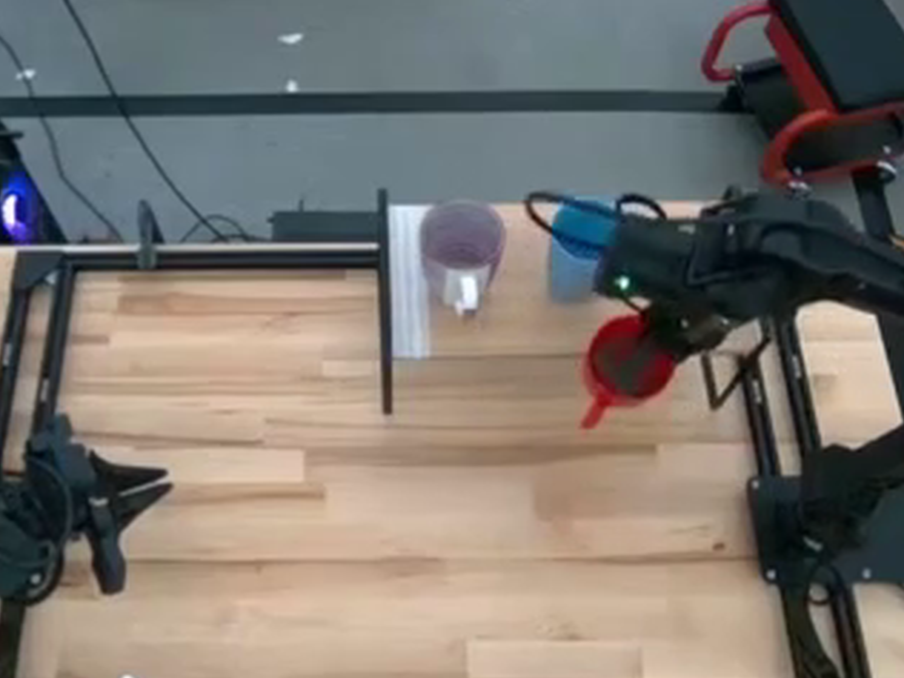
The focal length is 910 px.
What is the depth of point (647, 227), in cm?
68.9
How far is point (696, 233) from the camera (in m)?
0.69
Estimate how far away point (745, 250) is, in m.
0.63
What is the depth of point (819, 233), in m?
0.63
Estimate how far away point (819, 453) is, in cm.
92.4
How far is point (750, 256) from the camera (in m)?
0.64
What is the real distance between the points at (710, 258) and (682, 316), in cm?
8.9
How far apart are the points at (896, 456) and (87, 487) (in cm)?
72.6
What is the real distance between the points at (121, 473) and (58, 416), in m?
0.08
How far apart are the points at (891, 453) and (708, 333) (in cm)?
23.3
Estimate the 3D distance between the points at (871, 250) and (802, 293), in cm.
5.5
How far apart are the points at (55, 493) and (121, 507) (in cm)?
7.5
